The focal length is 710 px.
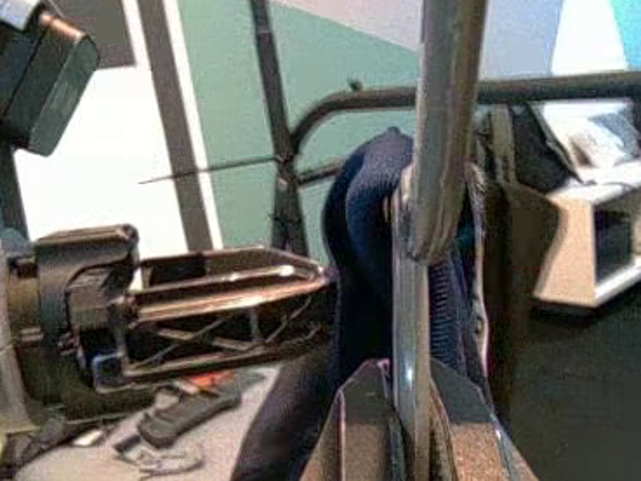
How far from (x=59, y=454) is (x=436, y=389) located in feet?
3.738

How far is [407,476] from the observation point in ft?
0.253

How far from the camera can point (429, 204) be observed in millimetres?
77

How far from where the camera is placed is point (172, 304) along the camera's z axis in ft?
0.673

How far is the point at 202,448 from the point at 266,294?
3.003 ft

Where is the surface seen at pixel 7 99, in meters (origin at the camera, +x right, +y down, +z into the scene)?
(-0.087, -0.039, 0.202)

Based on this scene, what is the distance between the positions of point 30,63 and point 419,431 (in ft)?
0.549

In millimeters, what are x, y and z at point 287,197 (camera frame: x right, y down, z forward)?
(-33, -43, 724)

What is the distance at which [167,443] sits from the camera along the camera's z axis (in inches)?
42.05

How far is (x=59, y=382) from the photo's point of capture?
0.206 m

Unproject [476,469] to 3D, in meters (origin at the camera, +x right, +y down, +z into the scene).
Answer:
(0.017, 0.025, 0.075)

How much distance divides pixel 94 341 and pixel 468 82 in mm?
161

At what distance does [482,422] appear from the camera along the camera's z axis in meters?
0.083

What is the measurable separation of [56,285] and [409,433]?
0.151 metres

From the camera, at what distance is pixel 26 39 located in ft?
0.656

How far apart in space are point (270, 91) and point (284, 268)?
20.93 inches

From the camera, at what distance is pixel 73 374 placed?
205mm

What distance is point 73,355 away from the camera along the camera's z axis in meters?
0.203
